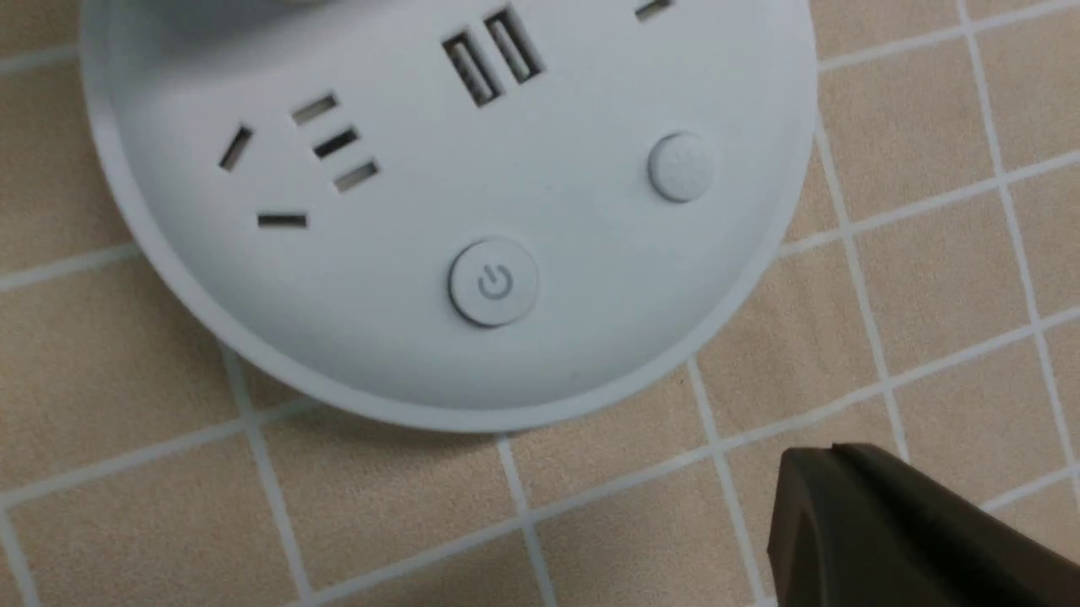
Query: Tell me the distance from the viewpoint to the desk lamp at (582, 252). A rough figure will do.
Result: About 14 centimetres.
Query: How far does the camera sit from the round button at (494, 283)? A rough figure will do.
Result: About 13 centimetres.
